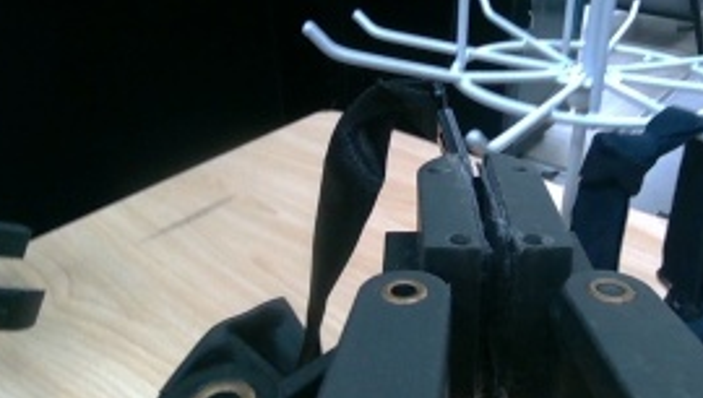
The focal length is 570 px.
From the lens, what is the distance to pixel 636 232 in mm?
448

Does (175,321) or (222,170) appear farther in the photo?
(222,170)

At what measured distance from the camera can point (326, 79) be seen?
155.3 cm

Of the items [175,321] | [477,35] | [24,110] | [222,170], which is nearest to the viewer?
[175,321]

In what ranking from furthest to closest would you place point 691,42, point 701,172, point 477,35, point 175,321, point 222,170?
1. point 691,42
2. point 477,35
3. point 222,170
4. point 175,321
5. point 701,172

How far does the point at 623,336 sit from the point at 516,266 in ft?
0.061

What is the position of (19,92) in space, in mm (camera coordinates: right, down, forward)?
(-566, -186, 1049)

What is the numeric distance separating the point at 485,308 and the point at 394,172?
1.555 feet

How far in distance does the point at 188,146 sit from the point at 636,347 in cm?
136.4

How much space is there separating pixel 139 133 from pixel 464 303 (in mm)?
1266

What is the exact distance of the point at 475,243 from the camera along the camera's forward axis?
0.079m

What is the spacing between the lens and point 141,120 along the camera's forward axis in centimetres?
124.4

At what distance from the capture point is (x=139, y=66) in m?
1.196

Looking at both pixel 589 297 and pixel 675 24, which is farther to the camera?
pixel 675 24

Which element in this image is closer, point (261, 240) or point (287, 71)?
point (261, 240)

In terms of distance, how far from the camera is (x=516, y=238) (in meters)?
0.078

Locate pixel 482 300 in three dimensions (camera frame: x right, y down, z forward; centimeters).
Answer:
(1.9, 1.5, 8.2)

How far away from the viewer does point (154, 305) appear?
0.415m

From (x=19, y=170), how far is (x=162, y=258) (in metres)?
0.789

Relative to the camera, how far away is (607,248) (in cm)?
17.3

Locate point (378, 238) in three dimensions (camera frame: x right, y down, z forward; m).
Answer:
(0.024, 0.031, 0.464)

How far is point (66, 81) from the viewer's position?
110.1cm

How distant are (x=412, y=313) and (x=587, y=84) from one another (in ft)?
0.514
